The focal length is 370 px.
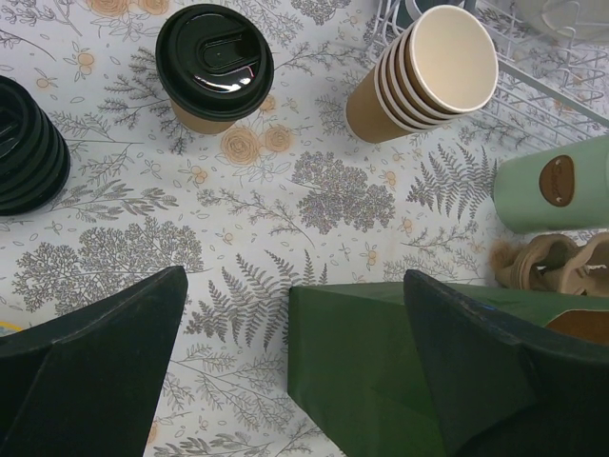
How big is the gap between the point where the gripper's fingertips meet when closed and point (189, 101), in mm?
185

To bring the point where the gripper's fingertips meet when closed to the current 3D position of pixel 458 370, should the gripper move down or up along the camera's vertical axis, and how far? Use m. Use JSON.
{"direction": "down", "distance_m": 0.019}

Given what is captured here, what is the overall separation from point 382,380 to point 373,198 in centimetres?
24.7

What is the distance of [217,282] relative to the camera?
36.4cm

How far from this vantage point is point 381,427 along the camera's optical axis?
220 mm

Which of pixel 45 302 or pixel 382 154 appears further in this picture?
pixel 382 154

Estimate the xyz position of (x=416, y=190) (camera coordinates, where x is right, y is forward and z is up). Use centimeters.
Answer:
(14.4, 45.0, 5.0)

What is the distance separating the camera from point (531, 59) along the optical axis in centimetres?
53.4

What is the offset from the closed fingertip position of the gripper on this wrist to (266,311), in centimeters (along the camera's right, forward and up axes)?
(-2.9, 23.0, -6.3)

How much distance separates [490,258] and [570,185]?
0.128 metres

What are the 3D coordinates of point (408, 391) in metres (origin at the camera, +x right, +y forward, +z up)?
(0.059, 0.197, -0.085)

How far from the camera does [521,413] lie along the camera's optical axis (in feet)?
0.234

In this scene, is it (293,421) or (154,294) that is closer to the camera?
(154,294)

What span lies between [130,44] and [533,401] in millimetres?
403

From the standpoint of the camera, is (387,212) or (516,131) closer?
(387,212)

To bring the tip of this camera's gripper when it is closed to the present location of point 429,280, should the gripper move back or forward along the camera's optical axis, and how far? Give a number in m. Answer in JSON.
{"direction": "back", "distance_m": 0.023}

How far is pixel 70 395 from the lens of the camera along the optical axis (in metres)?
0.076

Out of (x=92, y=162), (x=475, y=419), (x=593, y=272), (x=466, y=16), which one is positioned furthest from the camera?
(x=593, y=272)

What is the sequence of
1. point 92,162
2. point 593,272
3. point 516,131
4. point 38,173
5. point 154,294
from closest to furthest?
point 154,294, point 38,173, point 92,162, point 593,272, point 516,131

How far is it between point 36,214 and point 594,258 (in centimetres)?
57.9

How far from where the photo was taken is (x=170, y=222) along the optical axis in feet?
1.155

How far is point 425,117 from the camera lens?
1.037 feet

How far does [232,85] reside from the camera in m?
0.274

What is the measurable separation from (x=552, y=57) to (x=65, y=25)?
633mm

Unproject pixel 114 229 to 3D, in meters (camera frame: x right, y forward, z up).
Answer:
(-0.165, 0.335, 0.002)

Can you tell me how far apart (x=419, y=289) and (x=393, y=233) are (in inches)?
12.30

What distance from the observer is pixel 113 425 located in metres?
0.093
